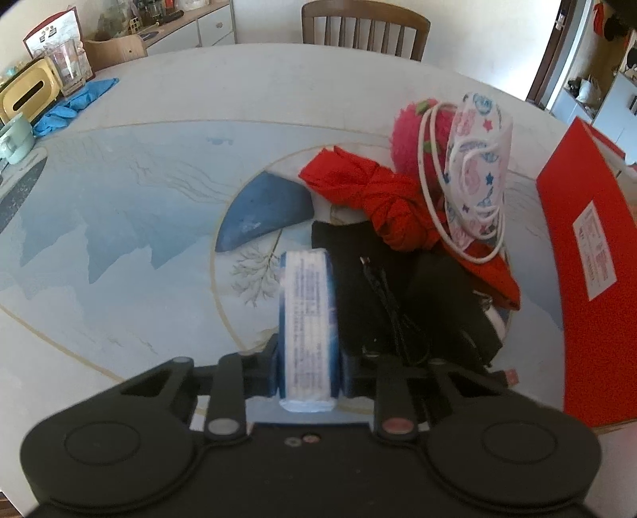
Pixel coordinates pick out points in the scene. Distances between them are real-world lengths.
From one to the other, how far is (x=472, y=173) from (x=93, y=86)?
2.157 feet

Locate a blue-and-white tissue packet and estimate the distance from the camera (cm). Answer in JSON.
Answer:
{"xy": [308, 295], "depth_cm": 13.0}

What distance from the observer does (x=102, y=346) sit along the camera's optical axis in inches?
6.77

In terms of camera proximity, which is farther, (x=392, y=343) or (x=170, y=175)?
(x=170, y=175)

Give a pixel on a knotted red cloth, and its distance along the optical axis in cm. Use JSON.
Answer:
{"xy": [374, 199], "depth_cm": 18.9}

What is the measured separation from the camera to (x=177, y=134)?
0.29m

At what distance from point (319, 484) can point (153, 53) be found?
2.779ft

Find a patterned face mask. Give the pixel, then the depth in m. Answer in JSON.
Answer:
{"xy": [476, 167], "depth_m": 0.165}

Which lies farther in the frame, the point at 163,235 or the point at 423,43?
the point at 423,43

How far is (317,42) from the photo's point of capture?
32.68 inches

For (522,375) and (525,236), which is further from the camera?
(525,236)

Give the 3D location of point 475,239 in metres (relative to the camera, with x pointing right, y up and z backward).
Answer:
(0.115, 0.023, -0.188)

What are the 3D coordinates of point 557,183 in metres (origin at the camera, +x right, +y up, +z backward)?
(0.250, 0.089, -0.217)

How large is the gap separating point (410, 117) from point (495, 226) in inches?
4.10

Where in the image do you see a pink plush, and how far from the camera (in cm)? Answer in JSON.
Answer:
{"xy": [410, 128], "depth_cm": 19.0}

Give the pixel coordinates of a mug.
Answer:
[15,140]

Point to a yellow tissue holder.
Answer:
[27, 92]

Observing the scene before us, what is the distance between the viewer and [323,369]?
115 mm

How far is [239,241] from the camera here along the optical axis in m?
0.22

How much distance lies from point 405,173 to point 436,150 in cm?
4.5

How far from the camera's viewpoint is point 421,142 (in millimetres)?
170

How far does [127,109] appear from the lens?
1.101 feet

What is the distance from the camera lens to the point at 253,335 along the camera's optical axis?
0.597 ft
